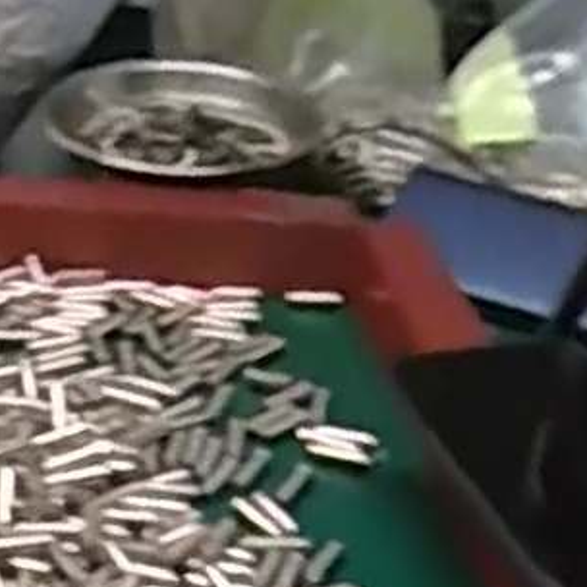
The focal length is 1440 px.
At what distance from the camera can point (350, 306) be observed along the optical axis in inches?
23.79

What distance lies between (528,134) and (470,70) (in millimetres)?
45

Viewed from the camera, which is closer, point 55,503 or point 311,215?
point 55,503

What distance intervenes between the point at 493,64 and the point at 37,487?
1.060 feet

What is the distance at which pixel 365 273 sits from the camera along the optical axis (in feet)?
1.97

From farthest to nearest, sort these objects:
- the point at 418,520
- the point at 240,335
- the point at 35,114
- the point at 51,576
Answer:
the point at 35,114, the point at 240,335, the point at 418,520, the point at 51,576

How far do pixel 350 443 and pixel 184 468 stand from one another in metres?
0.06

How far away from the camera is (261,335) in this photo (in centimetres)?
56.7

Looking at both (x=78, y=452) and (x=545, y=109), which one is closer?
(x=78, y=452)

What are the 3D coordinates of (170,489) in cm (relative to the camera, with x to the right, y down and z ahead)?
(-4.1, 6.5, 47.3)

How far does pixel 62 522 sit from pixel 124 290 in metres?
0.16

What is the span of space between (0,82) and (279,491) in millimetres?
266

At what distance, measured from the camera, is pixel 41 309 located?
0.56 meters

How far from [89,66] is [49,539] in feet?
1.03

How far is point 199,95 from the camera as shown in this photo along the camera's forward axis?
27.38 inches

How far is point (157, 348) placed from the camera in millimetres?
550

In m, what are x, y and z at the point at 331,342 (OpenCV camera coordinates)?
(0.016, 0.021, 0.609)

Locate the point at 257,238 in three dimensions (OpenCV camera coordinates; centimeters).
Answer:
(-1.5, -2.3, 59.2)

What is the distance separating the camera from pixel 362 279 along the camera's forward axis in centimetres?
59.9

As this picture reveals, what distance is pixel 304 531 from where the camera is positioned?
46.1 centimetres

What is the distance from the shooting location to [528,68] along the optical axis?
26.20 inches

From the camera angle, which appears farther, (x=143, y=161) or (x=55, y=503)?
(x=143, y=161)

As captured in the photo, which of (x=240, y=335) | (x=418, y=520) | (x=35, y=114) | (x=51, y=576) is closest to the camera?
(x=51, y=576)
